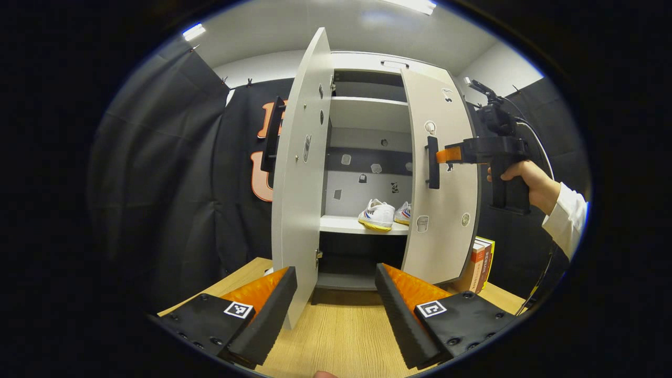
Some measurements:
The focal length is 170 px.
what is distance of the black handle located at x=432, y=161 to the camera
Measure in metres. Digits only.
0.365
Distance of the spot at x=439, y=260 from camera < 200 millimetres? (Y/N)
N
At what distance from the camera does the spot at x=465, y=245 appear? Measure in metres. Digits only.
0.411
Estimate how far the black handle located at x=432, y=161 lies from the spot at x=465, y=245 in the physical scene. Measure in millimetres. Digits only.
352
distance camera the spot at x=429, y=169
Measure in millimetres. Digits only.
374
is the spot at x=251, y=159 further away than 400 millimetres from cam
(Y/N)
Y
